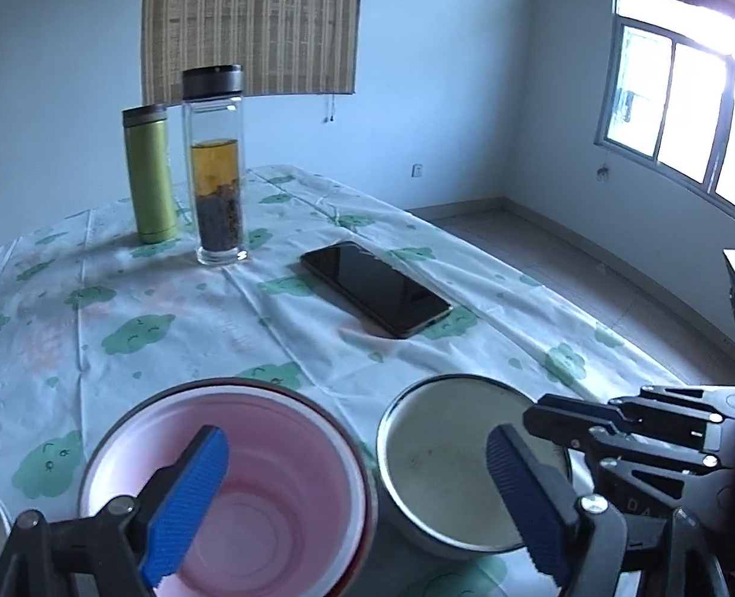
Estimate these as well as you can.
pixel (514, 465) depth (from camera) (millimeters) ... 90
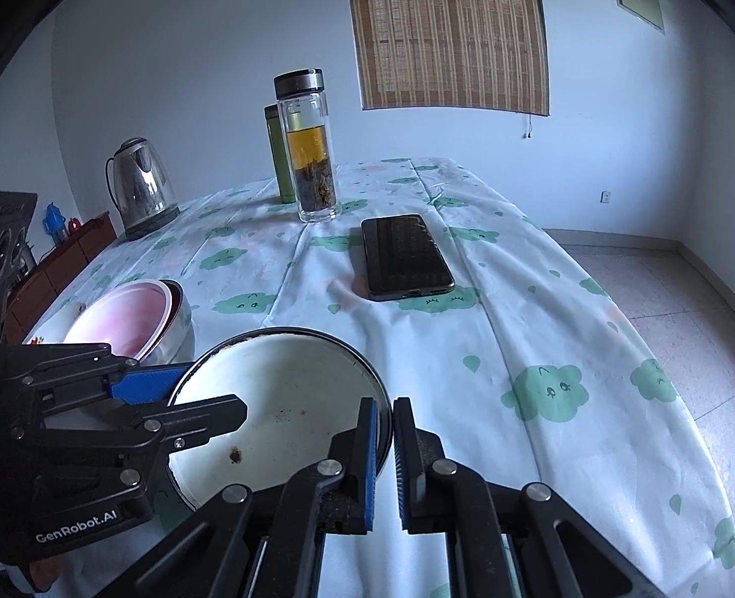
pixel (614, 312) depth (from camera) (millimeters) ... 206
